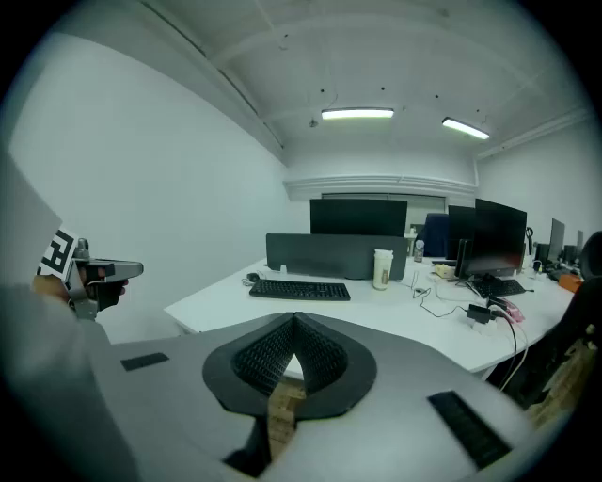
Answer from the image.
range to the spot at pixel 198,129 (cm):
104.5
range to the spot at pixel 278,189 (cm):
301.0
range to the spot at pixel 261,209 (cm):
237.9
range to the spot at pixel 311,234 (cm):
79.3
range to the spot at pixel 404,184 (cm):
278.1
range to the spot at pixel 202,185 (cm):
122.1
